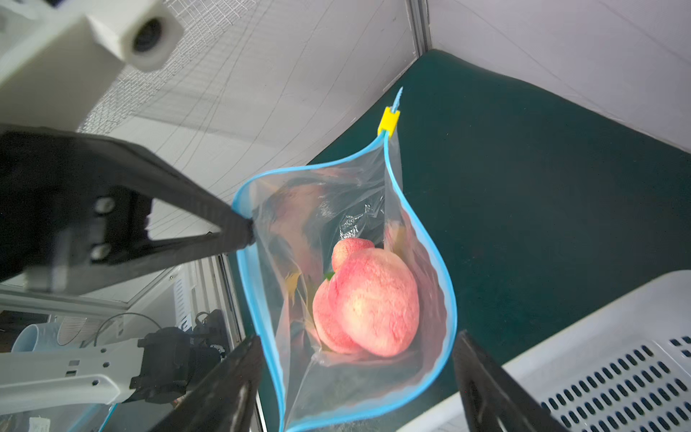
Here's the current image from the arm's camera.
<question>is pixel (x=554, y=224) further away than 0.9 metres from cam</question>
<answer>No.</answer>
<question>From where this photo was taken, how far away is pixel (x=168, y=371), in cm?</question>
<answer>34.0 centimetres.</answer>
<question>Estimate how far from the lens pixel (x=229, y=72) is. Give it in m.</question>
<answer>0.451 metres.</answer>
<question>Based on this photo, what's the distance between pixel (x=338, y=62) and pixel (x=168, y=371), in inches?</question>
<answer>23.7 inches.</answer>
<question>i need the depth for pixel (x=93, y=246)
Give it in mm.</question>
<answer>91 millimetres.</answer>
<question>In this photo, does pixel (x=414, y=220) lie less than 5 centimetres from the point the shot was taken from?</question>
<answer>No.</answer>
